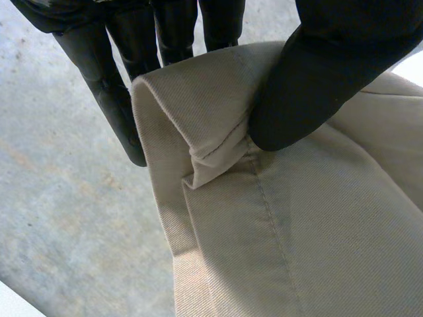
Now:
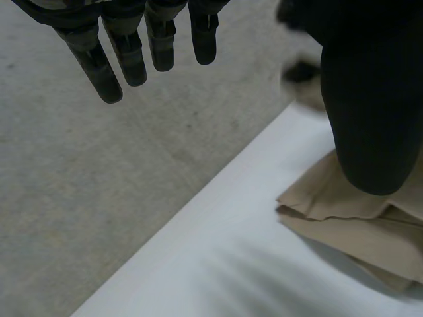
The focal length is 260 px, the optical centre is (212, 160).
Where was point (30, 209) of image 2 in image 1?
[147, 241]
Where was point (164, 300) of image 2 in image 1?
out of view
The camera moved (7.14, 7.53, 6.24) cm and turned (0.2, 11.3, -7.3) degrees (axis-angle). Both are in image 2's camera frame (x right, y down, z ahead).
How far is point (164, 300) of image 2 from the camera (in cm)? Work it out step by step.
Same point in image 1: out of view, so can't triangulate
Depth ≈ 44.3 cm
